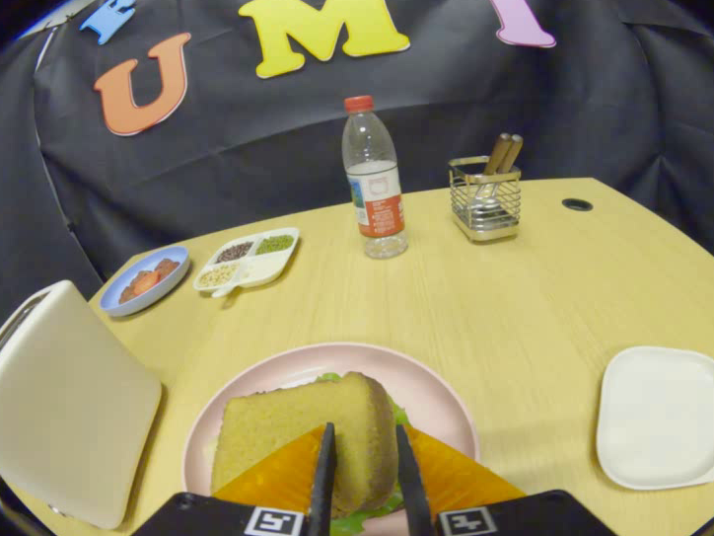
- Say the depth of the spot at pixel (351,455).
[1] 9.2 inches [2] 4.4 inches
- [2] 4.4 inches
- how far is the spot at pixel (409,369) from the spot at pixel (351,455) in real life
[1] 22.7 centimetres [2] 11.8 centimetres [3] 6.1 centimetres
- [2] 11.8 centimetres
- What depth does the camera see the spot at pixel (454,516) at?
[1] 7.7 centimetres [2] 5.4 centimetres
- [2] 5.4 centimetres
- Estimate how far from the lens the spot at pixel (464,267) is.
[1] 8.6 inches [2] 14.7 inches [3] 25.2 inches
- [2] 14.7 inches
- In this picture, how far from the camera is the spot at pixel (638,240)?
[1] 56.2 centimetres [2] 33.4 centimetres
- [2] 33.4 centimetres
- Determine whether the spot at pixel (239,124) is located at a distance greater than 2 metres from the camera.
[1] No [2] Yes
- [1] No
